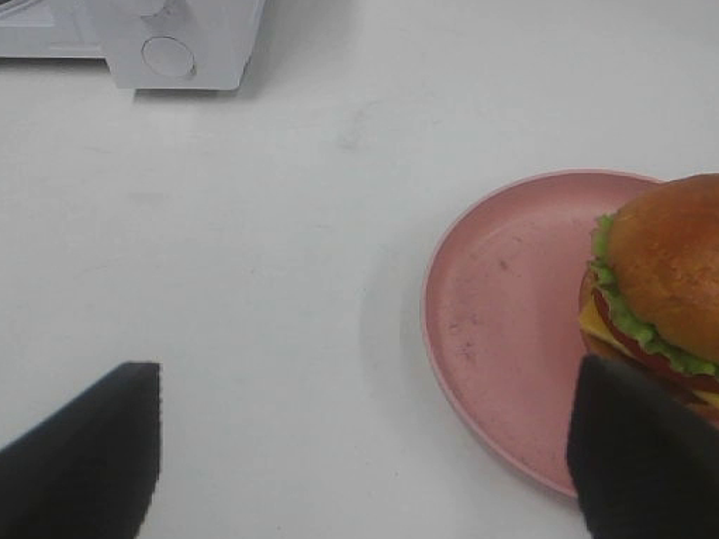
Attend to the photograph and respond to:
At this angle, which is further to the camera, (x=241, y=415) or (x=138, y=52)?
(x=138, y=52)

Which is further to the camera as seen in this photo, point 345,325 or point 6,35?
point 6,35

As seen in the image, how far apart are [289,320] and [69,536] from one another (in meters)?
0.322

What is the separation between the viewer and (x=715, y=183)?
327 mm

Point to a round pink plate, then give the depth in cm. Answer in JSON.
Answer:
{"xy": [507, 313], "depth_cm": 40.0}

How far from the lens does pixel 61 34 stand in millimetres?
505

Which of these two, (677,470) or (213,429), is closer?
(677,470)

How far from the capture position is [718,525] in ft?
0.259

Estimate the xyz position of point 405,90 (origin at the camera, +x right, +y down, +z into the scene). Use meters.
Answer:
(0.035, -0.136, 0.529)

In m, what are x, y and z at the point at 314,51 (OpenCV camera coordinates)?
(-0.037, -0.177, 0.563)

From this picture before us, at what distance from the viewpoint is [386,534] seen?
0.339m

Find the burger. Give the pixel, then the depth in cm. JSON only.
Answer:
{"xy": [707, 289], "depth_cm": 30.5}

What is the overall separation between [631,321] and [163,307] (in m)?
0.259

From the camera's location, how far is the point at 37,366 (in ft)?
1.314

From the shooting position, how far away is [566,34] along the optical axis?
56.5 cm

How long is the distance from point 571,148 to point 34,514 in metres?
0.460

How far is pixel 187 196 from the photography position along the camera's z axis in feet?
1.552

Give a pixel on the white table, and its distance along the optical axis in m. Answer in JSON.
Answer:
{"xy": [269, 270], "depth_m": 0.433}

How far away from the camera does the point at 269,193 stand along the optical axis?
0.471 m

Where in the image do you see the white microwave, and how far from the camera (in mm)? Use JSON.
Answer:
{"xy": [156, 2], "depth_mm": 437}

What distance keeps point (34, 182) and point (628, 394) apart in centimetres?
47.1
